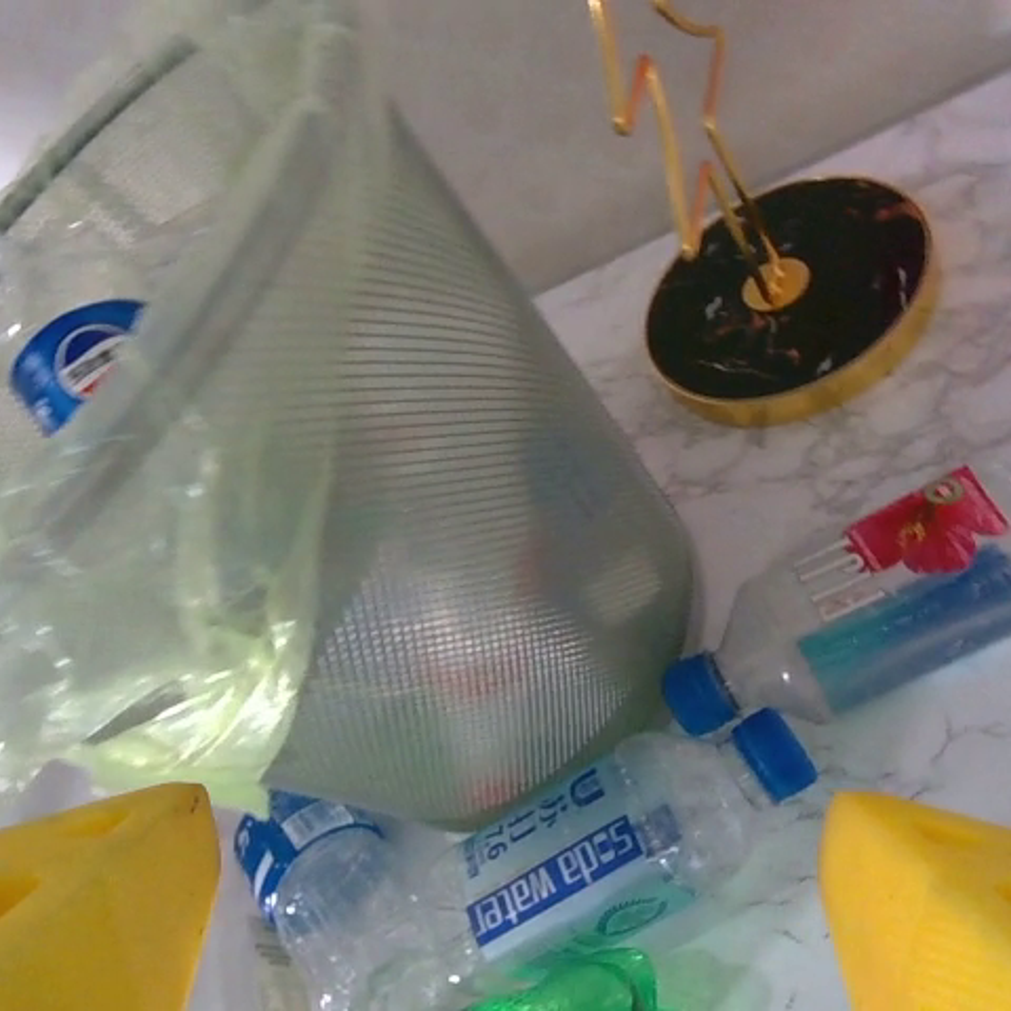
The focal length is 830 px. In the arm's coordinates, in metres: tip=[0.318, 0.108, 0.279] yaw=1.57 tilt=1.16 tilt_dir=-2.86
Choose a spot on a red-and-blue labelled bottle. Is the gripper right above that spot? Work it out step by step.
Red-and-blue labelled bottle: at (904, 595)
Spot straight below the gripper: below the image
Offset right in the image ≈ 0.030 m
Offset up in the image ≈ 0.128 m
Image right, in the arm's axes = (cos(yaw), sin(yaw)) = (cos(1.57), sin(1.57)) = (0.001, 1.000)
Image up, in the arm's axes = (-sin(yaw), cos(yaw)) = (-1.000, 0.001)
Move = offset right × image right + offset up × image up = 0.030 × (0.001, 1.000) + 0.128 × (-1.000, 0.001) = (-0.128, 0.030) m
Goal = tip + move = (0.318, 0.108) + (-0.128, 0.030) = (0.190, 0.138) m
Length of the move = √((-0.128)² + 0.030²) = 0.131 m
Lined up (within 0.02 m)? 0.131 ≥ 0.02, so no
